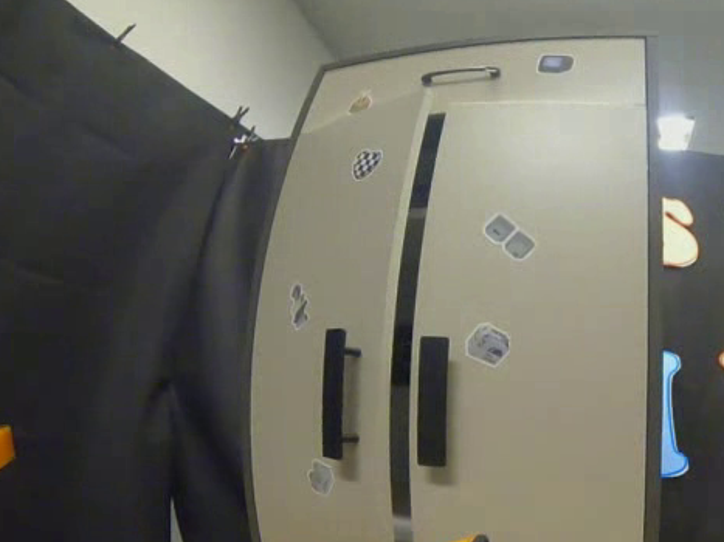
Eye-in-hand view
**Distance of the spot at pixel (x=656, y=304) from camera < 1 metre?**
yes

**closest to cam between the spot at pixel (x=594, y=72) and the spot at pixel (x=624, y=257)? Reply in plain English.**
Closer: the spot at pixel (x=624, y=257)

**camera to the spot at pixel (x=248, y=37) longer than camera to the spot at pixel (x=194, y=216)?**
yes

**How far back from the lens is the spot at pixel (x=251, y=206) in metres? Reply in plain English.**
Depth: 1.49 metres.

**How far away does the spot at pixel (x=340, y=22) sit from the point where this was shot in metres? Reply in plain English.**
2.47 metres from the camera.

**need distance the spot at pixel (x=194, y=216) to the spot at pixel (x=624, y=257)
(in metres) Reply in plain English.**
About 1.37 metres, straight-line.

